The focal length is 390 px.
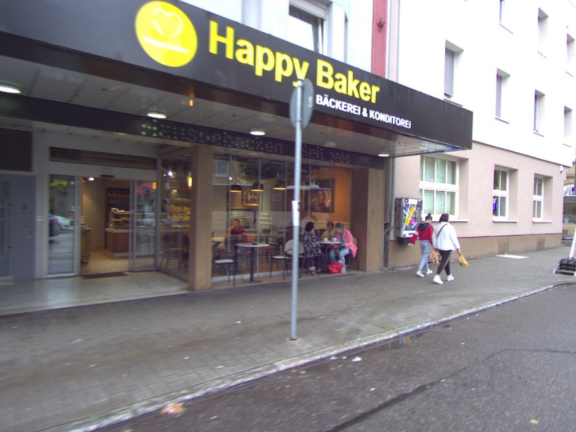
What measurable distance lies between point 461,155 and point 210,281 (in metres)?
9.18

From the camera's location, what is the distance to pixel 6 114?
5.42 metres

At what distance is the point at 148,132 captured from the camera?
6507mm

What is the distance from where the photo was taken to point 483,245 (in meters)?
13.4

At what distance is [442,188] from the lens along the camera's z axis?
12.6 m

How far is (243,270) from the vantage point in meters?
9.54

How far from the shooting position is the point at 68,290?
702 cm

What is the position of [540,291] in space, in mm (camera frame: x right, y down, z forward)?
(5382, 1547, 8023)

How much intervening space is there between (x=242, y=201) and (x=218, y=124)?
897cm

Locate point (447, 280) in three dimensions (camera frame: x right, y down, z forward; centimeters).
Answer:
(375, 144, 892)

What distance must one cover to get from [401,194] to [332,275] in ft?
10.4

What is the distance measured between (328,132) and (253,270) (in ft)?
12.8

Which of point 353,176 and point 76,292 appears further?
point 353,176

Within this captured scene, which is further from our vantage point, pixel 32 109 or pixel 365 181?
pixel 365 181

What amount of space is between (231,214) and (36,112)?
390 inches

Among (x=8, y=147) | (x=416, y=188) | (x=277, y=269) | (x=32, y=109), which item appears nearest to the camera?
(x=32, y=109)

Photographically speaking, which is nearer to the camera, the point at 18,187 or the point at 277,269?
the point at 18,187

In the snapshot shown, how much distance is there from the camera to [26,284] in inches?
313

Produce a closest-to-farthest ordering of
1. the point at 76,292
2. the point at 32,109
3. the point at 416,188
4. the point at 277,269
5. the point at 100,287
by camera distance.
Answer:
the point at 32,109 → the point at 100,287 → the point at 76,292 → the point at 277,269 → the point at 416,188

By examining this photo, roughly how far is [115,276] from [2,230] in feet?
7.28

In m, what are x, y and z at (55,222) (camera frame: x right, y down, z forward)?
(-4.99, 0.14, 8.63)

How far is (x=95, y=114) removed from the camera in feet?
19.9

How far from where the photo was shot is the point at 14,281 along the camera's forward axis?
792 centimetres
